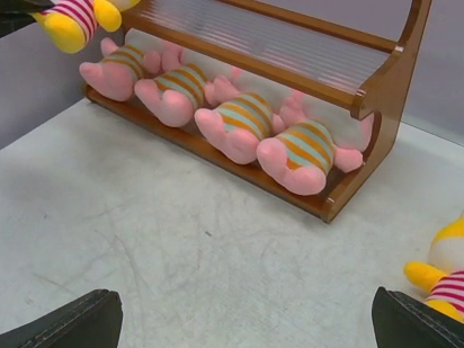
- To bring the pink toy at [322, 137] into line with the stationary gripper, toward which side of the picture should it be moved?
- Left.
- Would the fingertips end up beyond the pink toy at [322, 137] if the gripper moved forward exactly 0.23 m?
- No.
